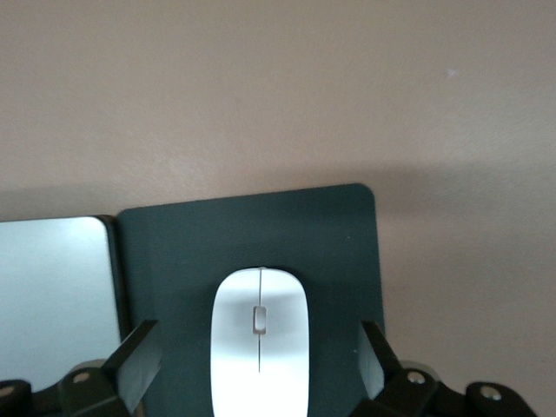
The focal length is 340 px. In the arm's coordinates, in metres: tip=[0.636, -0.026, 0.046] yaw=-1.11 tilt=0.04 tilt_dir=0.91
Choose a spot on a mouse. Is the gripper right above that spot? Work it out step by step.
Mouse: pixel (259, 325)
Going straight down, the gripper lands at: (264, 316)
Error right in the image ≈ -0.003 m
Error up in the image ≈ -0.005 m
Image right, in the arm's axes = (cos(yaw), sin(yaw)) = (cos(-1.11), sin(-1.11)) = (0.445, -0.896)
Image up, in the arm's axes = (-sin(yaw), cos(yaw)) = (0.896, 0.445)
Move = error right × image right + error up × image up = -0.003 × (0.445, -0.896) + (-0.005) × (0.896, 0.445) = (-0.006, 0.000) m
New position = tip + move = (0.636, -0.026) + (-0.006, 0.000) = (0.630, -0.026) m
Length of the move = √((-0.006)² + 0.000²) = 0.006 m
Lined up (within 0.02 m)? 0.006 < 0.02, so yes
